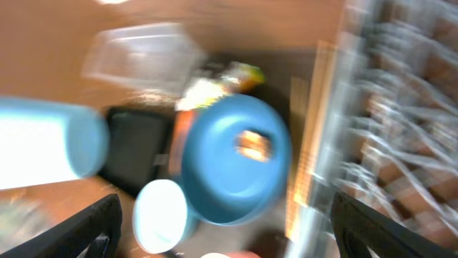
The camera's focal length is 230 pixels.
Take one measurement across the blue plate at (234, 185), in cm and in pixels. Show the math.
Real span: about 19.4 cm
Edge pixels: (223, 224), (249, 96)
Apparent span = sqrt((249 - 223)^2 + (224 - 96)^2) = 131 px
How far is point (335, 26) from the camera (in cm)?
36.7
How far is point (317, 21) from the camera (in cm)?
38.7
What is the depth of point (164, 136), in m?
0.504
